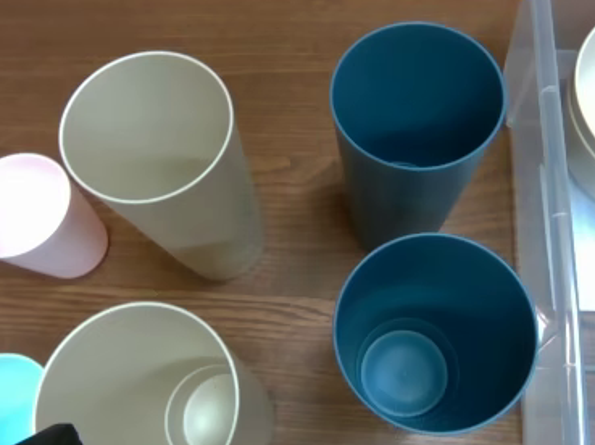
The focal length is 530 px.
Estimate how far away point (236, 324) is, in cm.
40.3
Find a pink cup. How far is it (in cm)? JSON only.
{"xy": [28, 223], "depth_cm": 36.6}
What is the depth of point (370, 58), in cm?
29.2
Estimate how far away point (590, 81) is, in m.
0.42
